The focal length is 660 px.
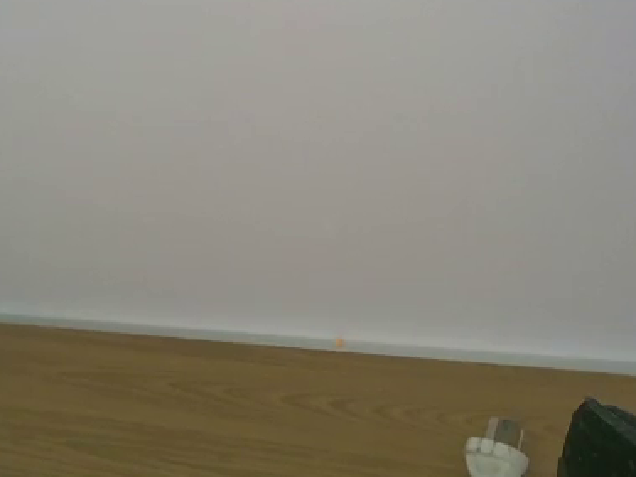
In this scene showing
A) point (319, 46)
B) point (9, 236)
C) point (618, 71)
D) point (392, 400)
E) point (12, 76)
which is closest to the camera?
point (618, 71)

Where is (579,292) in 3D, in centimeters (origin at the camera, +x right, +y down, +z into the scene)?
(18.4, 3.8, 48.6)

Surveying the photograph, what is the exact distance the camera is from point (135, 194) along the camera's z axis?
0.536m

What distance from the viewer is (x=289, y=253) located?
52.9cm

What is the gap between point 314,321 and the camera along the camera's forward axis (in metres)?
0.557

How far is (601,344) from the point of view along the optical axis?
502mm

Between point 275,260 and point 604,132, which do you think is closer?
point 604,132

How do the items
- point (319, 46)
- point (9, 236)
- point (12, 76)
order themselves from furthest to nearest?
point (9, 236)
point (12, 76)
point (319, 46)

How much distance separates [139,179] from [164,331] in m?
0.150

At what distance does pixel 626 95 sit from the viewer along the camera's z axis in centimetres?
41.3

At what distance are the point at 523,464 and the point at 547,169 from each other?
18.7 centimetres

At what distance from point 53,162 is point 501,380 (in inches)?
15.50

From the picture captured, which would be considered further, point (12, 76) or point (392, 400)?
point (12, 76)

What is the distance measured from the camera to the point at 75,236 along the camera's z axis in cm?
57.5

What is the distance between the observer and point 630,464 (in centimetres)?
8.3

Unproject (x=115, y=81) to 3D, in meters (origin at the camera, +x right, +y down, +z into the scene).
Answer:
(-0.155, -0.120, 0.489)

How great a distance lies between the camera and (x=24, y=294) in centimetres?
62.7

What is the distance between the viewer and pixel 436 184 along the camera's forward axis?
47.0 centimetres

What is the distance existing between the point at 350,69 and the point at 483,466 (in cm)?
25.9

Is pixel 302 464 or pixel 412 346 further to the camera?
pixel 412 346

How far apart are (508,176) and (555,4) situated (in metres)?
0.113

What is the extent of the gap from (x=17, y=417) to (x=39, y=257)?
0.167 meters

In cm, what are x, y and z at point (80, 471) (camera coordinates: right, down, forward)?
(-16.0, 15.6, 43.3)
